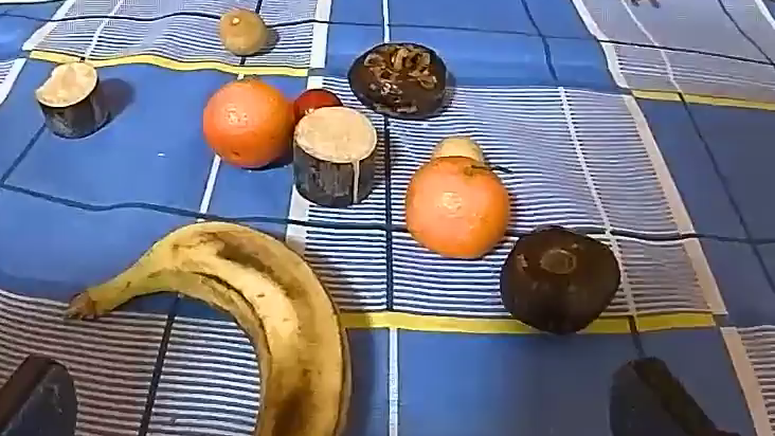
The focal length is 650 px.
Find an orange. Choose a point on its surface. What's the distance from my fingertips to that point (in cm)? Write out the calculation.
Where the fingertips would meet: at (348, 345), depth ≈ 12.9 cm
Orange: at (458, 204), depth ≈ 23.6 cm
Ahead = object depth - fingertip depth = 23.6 - 12.9 = 10.7 cm
Right of the fingertips ≈ 4.1 cm
Down from the fingertips ≈ -2.2 cm
Straight-line distance = sqrt(ahead^2 + right^2 + down^2) = sqrt(10.7^2 + 4.1^2 + (-2.2)^2) = 11.7 cm
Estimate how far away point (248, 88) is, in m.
0.27
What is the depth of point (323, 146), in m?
0.26
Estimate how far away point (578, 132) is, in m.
0.31
